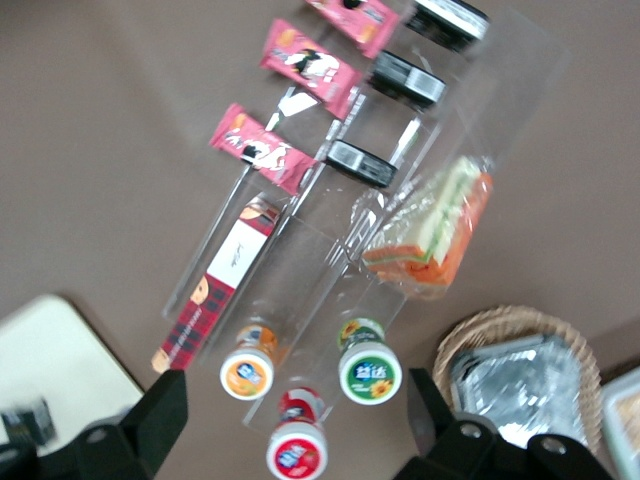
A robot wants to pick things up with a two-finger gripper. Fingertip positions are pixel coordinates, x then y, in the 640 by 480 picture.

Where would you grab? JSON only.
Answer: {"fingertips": [[391, 107], [413, 61]]}

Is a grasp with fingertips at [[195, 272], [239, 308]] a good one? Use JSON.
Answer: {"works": true}

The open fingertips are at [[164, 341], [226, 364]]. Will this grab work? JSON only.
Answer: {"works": false, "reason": "off_balance"}

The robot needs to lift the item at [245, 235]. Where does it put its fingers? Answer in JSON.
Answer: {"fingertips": [[196, 276], [239, 302]]}

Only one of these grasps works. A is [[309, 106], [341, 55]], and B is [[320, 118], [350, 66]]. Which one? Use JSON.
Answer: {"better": "A", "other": "blocked"}

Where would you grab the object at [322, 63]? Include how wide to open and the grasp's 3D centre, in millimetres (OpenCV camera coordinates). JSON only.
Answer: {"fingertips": [[297, 97], [326, 47]], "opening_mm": 69, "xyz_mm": [-15, -207, 473]}

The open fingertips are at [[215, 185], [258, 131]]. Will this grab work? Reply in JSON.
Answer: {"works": false, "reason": "finger_hits_object"}

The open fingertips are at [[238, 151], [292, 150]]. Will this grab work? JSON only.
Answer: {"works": false, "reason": "too_narrow"}

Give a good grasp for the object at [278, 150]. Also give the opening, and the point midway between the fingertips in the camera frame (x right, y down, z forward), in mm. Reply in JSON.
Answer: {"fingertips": [[252, 174], [279, 127]], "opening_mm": 68, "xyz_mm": [-75, -114, 491]}

